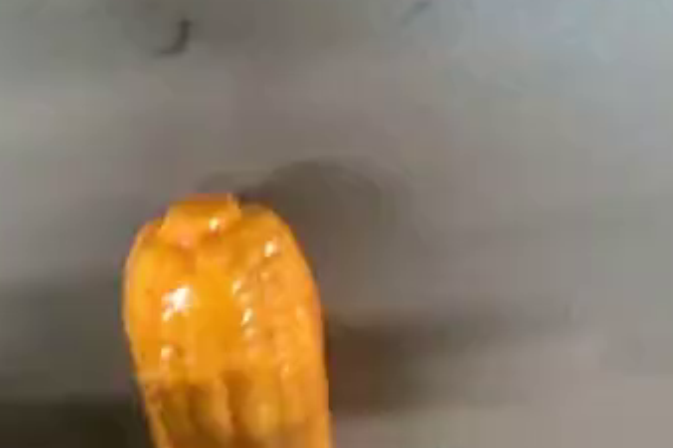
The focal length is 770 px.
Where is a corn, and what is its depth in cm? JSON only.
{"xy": [222, 313], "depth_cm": 16.7}
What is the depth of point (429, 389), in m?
0.22
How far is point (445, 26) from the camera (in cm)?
18.3
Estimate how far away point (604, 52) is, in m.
0.18
